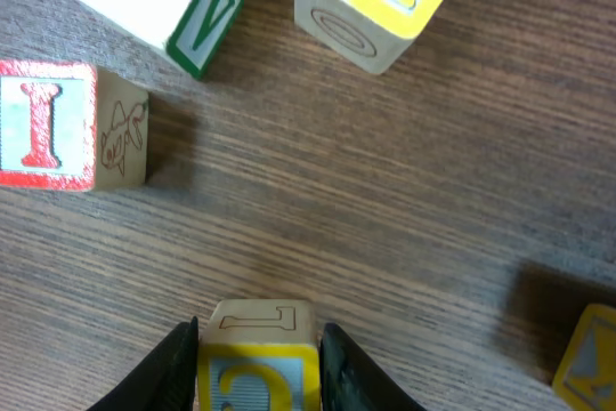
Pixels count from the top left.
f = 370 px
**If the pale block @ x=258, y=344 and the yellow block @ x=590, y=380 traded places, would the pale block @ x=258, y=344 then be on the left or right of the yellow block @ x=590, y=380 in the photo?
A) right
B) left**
A) right

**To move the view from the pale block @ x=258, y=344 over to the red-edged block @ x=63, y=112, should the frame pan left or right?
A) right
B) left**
B) left

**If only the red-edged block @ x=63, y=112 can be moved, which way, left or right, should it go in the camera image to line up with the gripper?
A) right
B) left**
A) right

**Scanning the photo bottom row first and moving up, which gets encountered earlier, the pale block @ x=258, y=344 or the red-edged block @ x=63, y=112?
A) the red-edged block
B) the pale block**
B) the pale block

